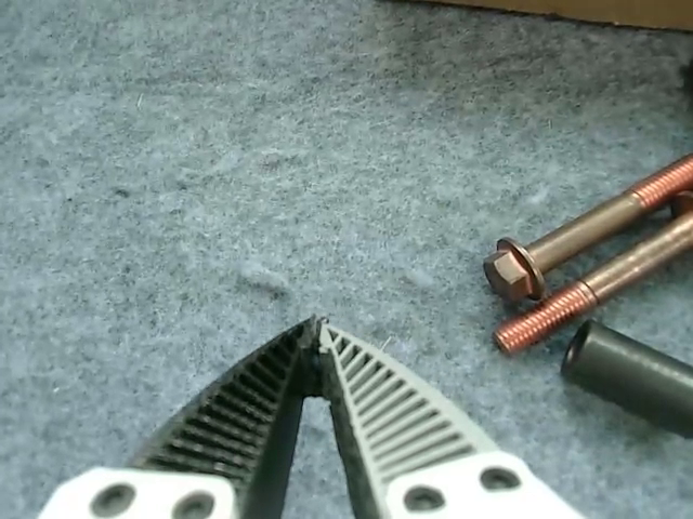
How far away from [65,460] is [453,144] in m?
0.165

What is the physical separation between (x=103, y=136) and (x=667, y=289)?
0.205m

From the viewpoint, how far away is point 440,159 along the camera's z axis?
0.545ft

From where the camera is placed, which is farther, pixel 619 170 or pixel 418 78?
pixel 418 78

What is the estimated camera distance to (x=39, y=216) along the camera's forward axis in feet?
0.619

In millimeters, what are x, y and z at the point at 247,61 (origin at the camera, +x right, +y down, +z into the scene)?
(-39, -79, 193)

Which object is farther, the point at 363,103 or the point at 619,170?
the point at 363,103

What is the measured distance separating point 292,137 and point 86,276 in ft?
0.293

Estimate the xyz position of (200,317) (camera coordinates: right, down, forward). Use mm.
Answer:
(-48, 19, 163)

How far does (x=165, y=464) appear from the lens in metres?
0.082

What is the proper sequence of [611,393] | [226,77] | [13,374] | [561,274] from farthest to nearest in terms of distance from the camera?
[226,77], [13,374], [561,274], [611,393]

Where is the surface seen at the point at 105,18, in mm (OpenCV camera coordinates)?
(-105, -106, 214)

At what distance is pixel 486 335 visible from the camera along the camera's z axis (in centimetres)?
14.8

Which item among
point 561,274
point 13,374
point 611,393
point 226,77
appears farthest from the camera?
point 226,77

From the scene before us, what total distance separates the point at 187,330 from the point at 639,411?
133 mm

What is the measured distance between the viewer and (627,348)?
12.6 centimetres

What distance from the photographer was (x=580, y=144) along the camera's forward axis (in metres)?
0.158

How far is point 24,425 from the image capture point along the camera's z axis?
0.165 m

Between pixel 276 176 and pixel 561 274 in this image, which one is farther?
pixel 276 176

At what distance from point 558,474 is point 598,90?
0.121m

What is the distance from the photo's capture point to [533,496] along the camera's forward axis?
0.072m

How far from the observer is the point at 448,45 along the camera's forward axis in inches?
7.00

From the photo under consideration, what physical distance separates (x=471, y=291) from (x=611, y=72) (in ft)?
0.289
